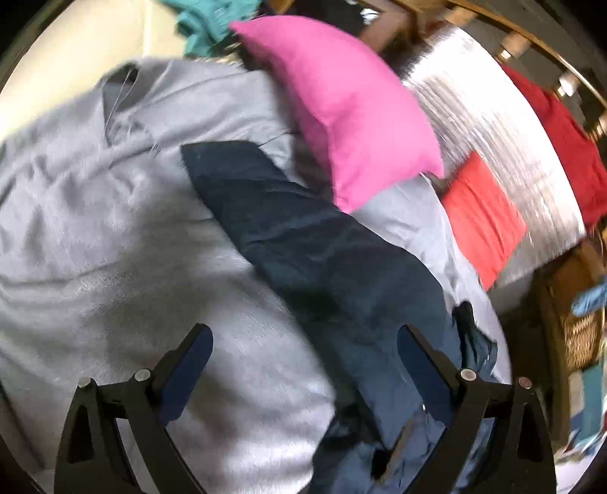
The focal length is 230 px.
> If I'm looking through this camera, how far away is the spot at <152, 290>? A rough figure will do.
About 14 cm.
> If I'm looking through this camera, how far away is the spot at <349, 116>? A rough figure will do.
About 22 cm.
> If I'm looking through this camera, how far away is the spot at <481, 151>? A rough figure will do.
About 59 cm.
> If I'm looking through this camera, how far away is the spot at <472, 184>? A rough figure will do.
About 59 cm.
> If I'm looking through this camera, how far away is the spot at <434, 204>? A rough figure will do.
About 42 cm.
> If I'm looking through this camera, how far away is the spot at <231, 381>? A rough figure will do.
About 13 cm.
